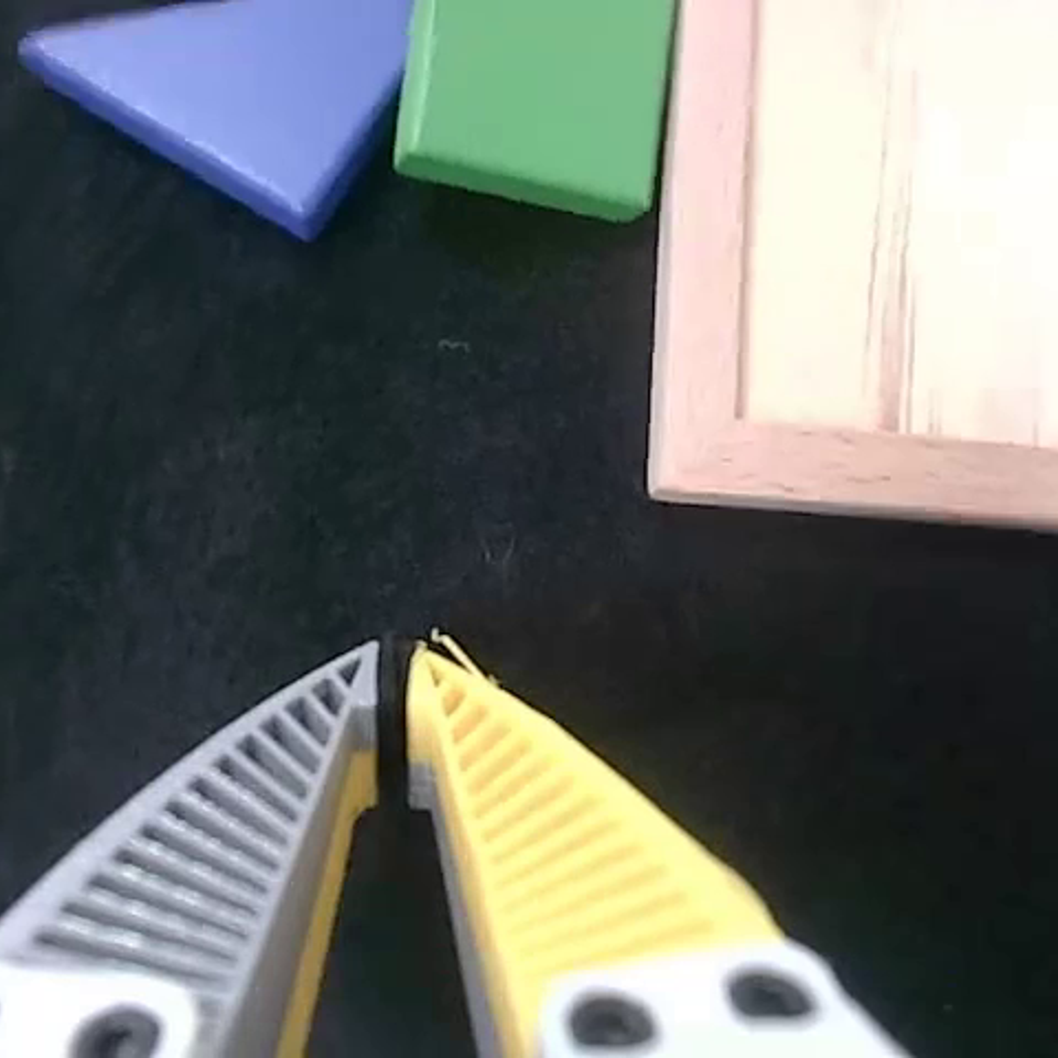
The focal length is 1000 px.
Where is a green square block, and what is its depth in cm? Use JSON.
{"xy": [534, 98], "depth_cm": 13.5}
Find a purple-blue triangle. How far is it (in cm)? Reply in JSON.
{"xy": [258, 93], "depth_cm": 13.5}
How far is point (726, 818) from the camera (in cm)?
13.3
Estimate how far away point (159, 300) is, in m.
0.140
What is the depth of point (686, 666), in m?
0.135
